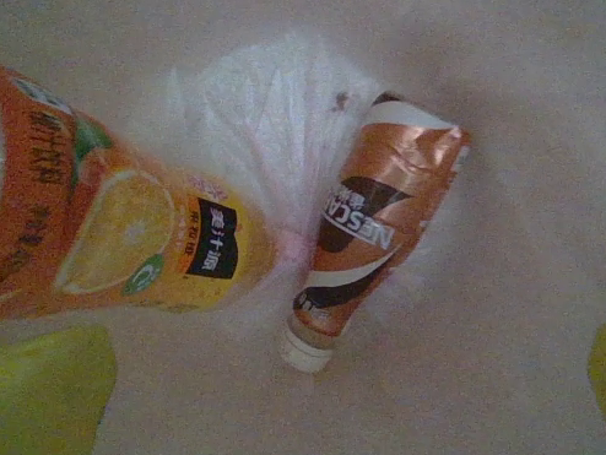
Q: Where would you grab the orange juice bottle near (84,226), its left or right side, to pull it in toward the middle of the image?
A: Right
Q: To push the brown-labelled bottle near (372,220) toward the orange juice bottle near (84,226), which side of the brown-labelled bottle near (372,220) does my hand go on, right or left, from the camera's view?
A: Right
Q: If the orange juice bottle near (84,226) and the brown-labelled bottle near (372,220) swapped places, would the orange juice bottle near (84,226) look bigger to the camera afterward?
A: No
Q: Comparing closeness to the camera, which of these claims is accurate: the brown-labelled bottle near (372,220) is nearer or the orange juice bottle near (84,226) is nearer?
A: The orange juice bottle is nearer
